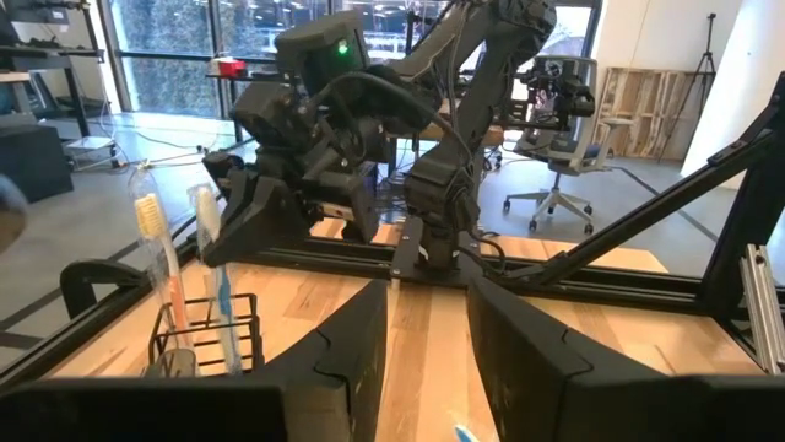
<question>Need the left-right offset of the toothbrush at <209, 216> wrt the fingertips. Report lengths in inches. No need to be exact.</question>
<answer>Roughly 6 inches left for the toothbrush at <209, 216>.</answer>
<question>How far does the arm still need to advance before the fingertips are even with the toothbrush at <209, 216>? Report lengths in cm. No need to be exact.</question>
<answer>About 18 centimeters, forward only.</answer>
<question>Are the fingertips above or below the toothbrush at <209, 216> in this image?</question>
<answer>The fingertips appear below the toothbrush at <209, 216> in the image.</answer>
